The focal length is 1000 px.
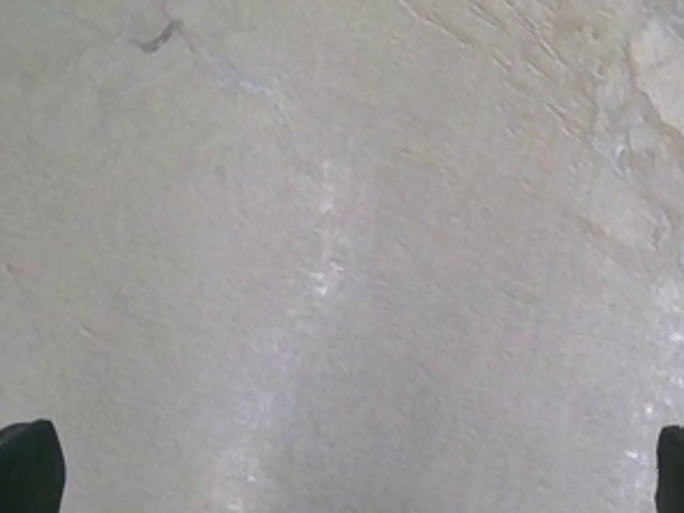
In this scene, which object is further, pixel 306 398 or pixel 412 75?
pixel 412 75

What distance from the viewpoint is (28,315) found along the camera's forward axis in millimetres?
239

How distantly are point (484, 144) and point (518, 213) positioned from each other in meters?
0.021

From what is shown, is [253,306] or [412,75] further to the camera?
[412,75]

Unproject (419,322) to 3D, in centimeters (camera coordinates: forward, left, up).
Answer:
(24.5, -1.9, -1.6)

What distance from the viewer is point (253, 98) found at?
0.859ft

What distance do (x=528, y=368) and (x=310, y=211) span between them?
0.067 m

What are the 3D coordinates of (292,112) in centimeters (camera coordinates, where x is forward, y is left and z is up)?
(26.1, 1.2, 3.7)

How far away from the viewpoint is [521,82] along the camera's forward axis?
270 millimetres

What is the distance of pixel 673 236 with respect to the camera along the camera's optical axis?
25.7cm

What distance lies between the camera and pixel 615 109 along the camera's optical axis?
0.882 ft

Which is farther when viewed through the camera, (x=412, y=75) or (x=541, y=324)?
(x=412, y=75)

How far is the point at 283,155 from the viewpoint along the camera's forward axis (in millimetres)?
257

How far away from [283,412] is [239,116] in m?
0.078

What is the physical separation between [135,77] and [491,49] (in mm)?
95

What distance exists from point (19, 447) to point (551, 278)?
0.151 m

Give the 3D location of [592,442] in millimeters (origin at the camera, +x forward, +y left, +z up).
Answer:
(237, -61, -45)

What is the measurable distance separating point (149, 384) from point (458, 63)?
0.386ft

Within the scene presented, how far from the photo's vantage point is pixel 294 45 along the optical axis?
268 millimetres

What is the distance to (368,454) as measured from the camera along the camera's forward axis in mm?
233

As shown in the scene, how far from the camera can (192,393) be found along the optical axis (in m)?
0.235
